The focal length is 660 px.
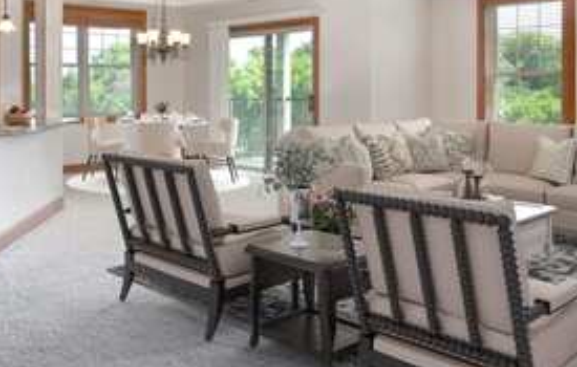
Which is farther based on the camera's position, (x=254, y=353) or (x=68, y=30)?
(x=68, y=30)

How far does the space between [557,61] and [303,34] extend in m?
2.96

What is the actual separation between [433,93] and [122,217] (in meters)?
5.87

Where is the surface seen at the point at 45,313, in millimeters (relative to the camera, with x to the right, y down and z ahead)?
(-1326, 700, 3558)

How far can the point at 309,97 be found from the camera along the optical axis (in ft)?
28.2

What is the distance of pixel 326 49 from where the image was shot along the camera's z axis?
8.16 m

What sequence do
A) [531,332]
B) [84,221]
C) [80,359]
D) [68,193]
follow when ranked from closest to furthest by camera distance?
[531,332]
[80,359]
[84,221]
[68,193]

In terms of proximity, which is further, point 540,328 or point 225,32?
point 225,32

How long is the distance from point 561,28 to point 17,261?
6323 millimetres

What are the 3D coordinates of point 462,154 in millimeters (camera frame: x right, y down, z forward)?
(1592, -308, 6506)

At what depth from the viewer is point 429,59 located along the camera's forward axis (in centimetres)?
865

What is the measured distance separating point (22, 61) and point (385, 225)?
4919 millimetres

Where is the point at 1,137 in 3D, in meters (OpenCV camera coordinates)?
(-2.13, -0.33, 4.64)

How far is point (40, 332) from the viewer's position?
130 inches

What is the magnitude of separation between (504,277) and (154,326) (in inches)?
74.4

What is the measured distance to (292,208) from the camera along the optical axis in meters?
3.42

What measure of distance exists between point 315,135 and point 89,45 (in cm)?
461

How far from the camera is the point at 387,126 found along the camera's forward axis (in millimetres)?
6497

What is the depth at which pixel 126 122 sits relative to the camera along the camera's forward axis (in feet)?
25.4

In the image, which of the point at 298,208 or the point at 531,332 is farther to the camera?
the point at 298,208

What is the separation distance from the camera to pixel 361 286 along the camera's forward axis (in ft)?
8.60

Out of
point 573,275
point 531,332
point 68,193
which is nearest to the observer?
point 531,332

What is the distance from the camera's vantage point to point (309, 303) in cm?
347
